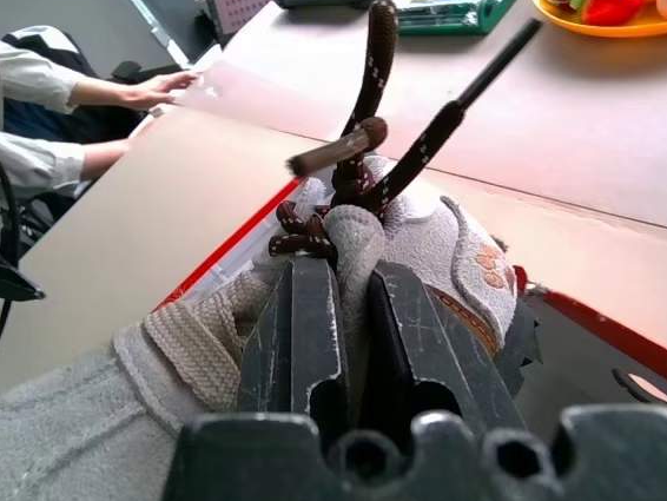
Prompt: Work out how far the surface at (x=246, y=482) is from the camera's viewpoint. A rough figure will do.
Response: 5 centimeters.

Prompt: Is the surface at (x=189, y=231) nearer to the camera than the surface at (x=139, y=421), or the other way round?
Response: The surface at (x=139, y=421).

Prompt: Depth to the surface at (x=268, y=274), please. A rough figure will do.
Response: 11 centimeters.

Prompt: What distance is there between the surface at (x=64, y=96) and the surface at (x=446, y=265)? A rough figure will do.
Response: 101 centimeters.

